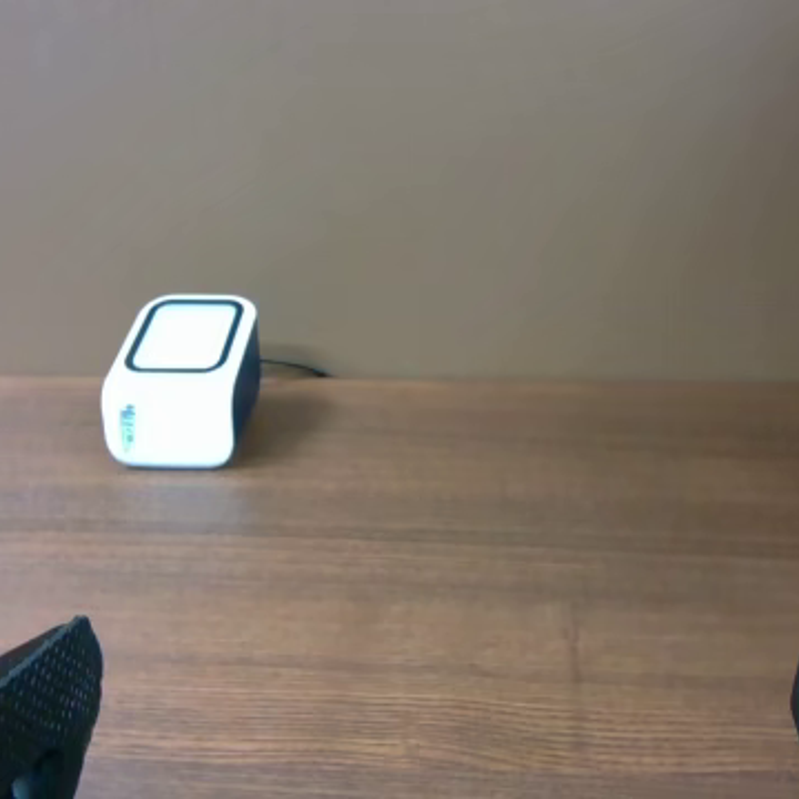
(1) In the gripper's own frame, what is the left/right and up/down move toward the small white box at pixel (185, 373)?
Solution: 7.1 in left and 4.6 in down
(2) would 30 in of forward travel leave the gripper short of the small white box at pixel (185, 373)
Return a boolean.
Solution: False
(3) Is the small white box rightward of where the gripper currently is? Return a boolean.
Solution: False
